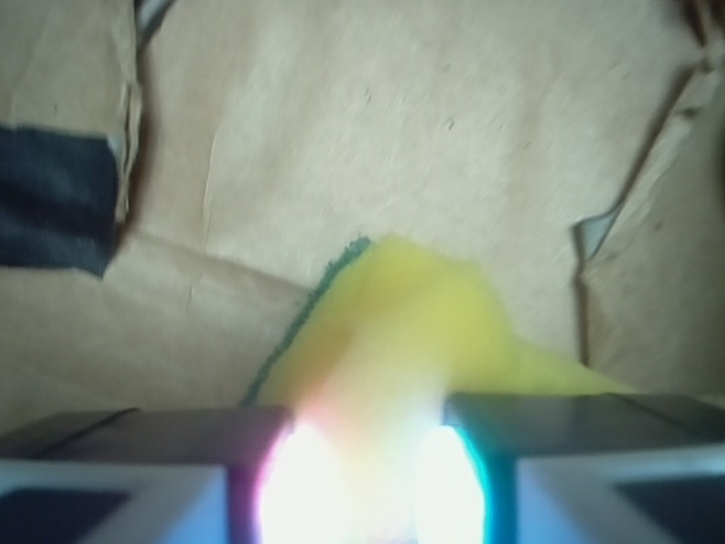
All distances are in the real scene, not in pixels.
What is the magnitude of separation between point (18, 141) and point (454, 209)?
87mm

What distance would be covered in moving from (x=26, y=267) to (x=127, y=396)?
0.105 ft

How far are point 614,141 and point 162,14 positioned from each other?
96 millimetres

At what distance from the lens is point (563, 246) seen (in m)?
0.094

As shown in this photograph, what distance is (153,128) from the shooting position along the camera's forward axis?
85mm

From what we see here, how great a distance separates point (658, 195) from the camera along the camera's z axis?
0.092 m

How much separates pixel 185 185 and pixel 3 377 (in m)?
0.053

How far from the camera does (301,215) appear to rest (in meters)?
0.089

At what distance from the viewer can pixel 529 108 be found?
93 millimetres

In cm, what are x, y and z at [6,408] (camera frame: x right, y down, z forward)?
(-7.2, 2.7, 8.3)

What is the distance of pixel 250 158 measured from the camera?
0.286ft

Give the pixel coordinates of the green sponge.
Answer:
[412,313]

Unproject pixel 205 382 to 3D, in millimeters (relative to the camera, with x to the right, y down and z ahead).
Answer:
(-31, 22, 87)

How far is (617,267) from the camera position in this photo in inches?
3.65

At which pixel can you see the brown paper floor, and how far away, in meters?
(385,111), 0.090 meters

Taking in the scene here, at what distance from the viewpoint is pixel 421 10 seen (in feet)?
0.294
